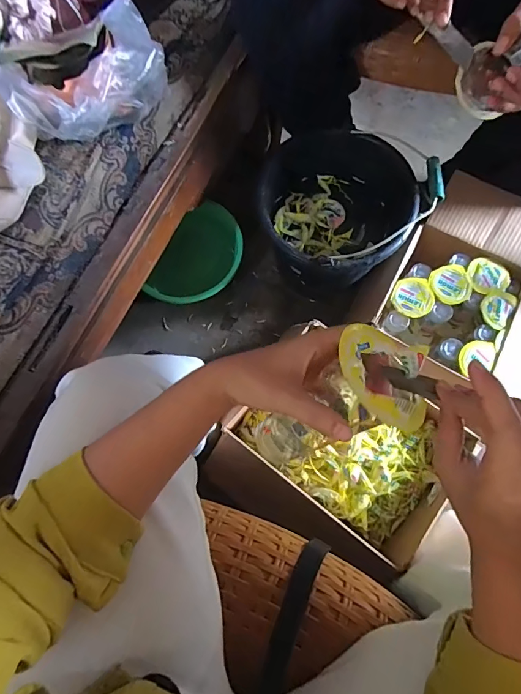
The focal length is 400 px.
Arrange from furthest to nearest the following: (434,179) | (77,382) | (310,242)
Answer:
(310,242)
(434,179)
(77,382)

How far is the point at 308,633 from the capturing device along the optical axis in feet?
1.333

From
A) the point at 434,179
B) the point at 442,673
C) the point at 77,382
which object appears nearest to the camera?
the point at 442,673

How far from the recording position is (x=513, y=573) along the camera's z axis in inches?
9.63

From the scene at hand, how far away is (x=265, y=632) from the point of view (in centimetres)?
40.5

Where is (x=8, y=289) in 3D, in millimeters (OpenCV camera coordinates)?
(-307, -71, 497)

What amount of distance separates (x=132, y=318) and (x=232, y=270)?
0.220 metres

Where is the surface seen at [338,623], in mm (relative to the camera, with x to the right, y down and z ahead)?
(78, 278, 409)

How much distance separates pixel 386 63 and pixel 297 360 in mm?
635

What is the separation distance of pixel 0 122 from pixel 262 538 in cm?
59.3

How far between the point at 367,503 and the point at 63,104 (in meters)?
0.714

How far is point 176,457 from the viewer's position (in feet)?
0.982

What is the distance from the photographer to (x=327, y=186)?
2.550 ft

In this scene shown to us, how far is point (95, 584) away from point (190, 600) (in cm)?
11.3

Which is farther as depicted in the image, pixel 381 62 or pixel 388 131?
pixel 388 131

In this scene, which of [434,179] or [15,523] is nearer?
[15,523]

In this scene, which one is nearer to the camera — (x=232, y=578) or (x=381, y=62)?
(x=232, y=578)

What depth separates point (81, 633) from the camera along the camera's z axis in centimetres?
31.3

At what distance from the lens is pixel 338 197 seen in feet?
2.524

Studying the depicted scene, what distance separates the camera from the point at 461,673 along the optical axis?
0.963 ft

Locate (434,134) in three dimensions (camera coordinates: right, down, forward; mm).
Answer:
(428, -523, 964)

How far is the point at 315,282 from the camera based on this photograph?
0.745 metres

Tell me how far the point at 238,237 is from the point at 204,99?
0.829 ft
